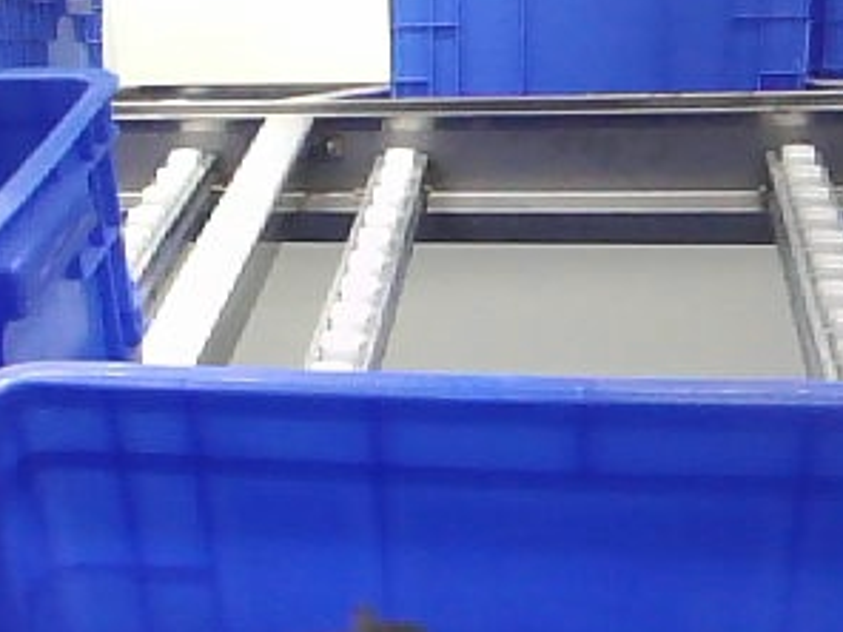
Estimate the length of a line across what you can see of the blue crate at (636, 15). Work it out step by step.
Actual size: about 41.2 cm
Edge pixels: (394, 25), (809, 9)
Apparent size = sqrt((809 - 394)^2 + (25 - 9)^2) = 415 px
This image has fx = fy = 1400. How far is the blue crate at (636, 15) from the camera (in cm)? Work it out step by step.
Distance = focal length * actual size / apparent size = 1400 * 41.2 / 415 = 139.0 cm
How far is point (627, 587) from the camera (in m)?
0.49
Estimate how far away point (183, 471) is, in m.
0.49
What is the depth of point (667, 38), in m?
1.42
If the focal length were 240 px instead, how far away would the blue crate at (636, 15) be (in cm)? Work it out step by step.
Distance = focal length * actual size / apparent size = 240 * 41.2 / 415 = 23.8 cm
